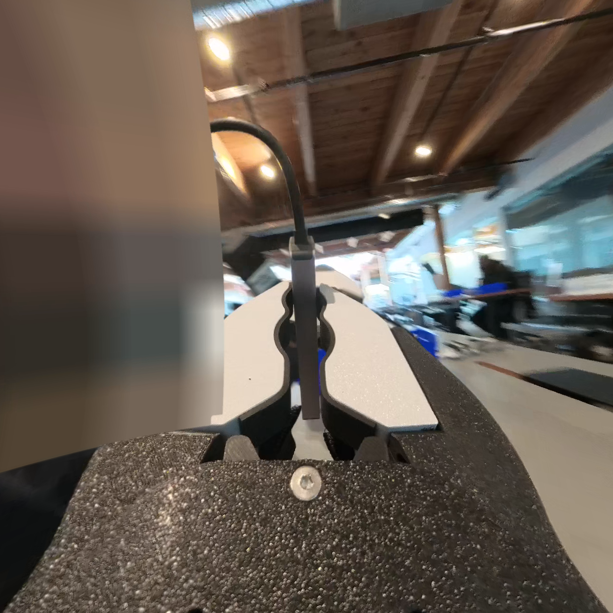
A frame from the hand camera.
the grey hub at column 306, row 331 depth value: 122 millimeters.
camera range gap the spot at column 312, row 344 over the spot at column 345, row 322: 27 millimeters.
depth reading for the spot at column 471, row 57: 2865 millimeters.
camera-to-spot at column 347, row 166 distance: 4557 millimeters.
distance between the spot at column 449, row 323 and the grey hub at column 306, row 331: 4559 millimeters.
camera depth of the spot at column 449, row 323: 4074 millimeters.
viewer distance to the spot at column 260, row 423: 67 millimeters.
camera depth of the spot at column 243, row 420: 64 millimeters.
